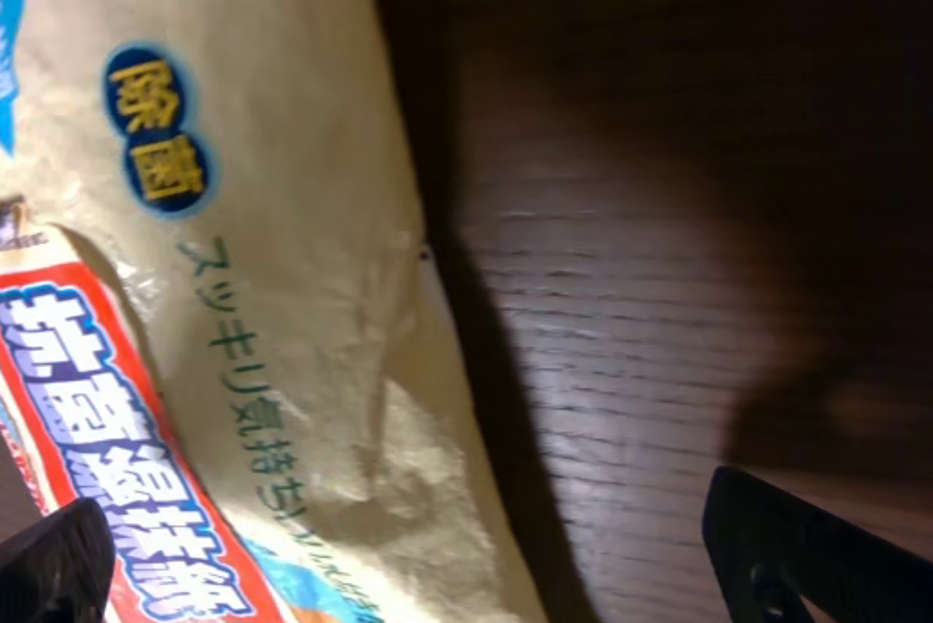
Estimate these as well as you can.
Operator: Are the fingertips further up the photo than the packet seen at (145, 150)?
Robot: no
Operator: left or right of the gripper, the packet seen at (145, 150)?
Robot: left
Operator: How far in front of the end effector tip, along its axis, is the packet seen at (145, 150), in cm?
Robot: approximately 0.7 cm
